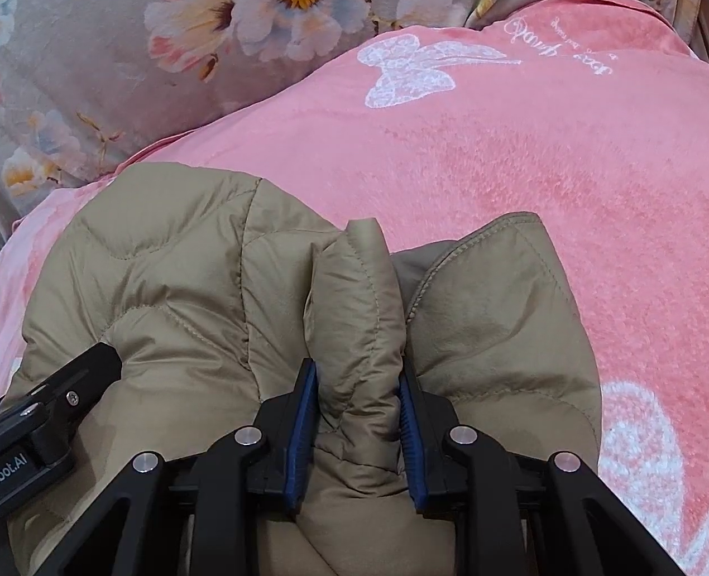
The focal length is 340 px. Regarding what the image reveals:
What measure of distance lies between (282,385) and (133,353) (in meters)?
0.061

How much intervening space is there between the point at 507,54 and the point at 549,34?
12.1 cm

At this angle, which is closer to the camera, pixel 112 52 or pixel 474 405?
pixel 474 405

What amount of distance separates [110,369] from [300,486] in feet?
0.306

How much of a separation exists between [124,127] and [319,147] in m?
0.503

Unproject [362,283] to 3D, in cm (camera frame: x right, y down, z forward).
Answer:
(0.2, -0.1, 10.7)

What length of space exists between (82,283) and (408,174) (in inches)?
8.36

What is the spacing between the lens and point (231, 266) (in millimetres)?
123

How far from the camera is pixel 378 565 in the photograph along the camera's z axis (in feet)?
0.219

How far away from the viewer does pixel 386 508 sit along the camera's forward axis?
80 millimetres

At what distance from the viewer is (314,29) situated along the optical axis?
0.459 metres

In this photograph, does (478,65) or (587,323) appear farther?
(478,65)

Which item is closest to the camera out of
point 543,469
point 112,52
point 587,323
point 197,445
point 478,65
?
point 543,469

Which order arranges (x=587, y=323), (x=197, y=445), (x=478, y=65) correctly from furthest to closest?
(x=478, y=65), (x=587, y=323), (x=197, y=445)

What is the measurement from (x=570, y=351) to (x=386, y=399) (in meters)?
0.061

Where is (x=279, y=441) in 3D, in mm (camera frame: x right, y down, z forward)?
(-18, 36, 76)

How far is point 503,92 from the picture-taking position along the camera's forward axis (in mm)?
278

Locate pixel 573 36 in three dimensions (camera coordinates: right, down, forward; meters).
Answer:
(0.353, -0.410, 0.363)

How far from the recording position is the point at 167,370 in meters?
0.105

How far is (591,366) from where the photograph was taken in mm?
92

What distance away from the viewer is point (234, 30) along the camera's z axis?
41.5 cm

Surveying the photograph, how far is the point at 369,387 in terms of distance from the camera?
0.096 metres
